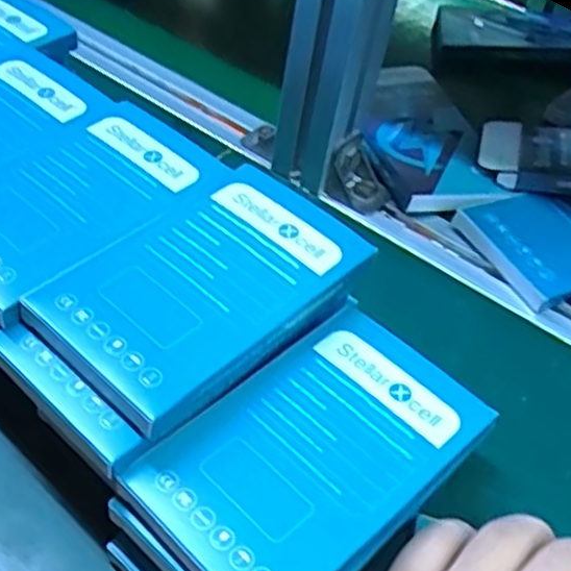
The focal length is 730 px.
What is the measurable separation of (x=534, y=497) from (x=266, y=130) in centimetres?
28.9

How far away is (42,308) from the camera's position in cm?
27.9

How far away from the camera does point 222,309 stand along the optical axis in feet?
0.954

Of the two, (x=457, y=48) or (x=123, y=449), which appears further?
(x=457, y=48)

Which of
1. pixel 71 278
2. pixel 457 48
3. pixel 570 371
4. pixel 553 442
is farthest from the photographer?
pixel 457 48

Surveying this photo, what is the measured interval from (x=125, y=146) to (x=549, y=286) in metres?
0.245

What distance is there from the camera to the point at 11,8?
44.1cm

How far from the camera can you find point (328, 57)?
42.5cm

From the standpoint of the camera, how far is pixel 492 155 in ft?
1.649

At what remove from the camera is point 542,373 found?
40.3 cm

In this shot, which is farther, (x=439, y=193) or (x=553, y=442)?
(x=439, y=193)

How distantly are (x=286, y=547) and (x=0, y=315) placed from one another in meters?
0.141

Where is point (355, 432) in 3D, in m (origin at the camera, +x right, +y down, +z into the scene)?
(0.026, 0.058, 0.290)

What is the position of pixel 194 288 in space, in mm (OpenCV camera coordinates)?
(-38, 1, 296)

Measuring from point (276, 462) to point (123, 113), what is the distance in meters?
0.201

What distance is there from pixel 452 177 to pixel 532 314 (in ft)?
0.353

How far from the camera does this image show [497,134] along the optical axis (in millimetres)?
526

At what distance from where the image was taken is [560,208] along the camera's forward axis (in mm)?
477

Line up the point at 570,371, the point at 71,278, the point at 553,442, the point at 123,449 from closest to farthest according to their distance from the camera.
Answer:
the point at 123,449 < the point at 71,278 < the point at 553,442 < the point at 570,371

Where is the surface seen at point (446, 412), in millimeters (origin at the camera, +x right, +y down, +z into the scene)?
(63, 52, 304)

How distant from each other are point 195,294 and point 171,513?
87 millimetres

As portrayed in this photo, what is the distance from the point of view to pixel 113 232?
0.312 metres

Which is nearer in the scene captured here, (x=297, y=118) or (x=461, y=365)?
(x=461, y=365)
